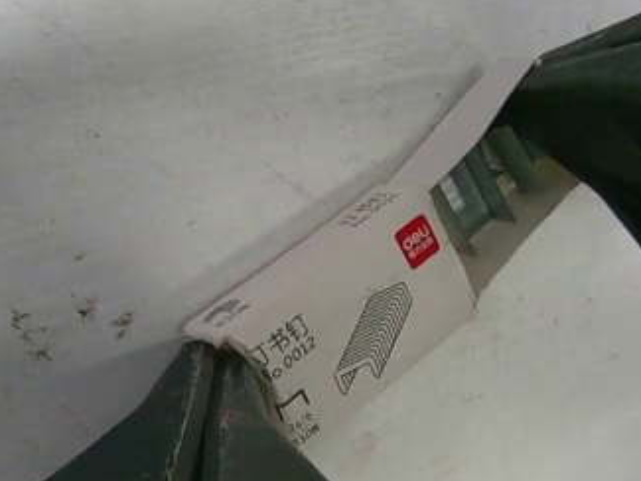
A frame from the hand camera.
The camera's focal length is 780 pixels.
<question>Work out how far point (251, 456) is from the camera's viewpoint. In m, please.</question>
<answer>Approx. 0.089 m.</answer>
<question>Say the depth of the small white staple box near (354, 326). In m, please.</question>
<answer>Approx. 0.147 m.</answer>
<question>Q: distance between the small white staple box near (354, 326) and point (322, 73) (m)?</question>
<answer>Approx. 0.050 m.</answer>
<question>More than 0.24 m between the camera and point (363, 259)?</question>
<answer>No.</answer>
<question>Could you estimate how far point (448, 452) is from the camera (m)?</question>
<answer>Approx. 0.191 m.</answer>
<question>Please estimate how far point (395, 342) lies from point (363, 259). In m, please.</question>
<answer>Approx. 0.018 m.</answer>
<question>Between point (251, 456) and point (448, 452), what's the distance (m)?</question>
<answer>Approx. 0.113 m.</answer>
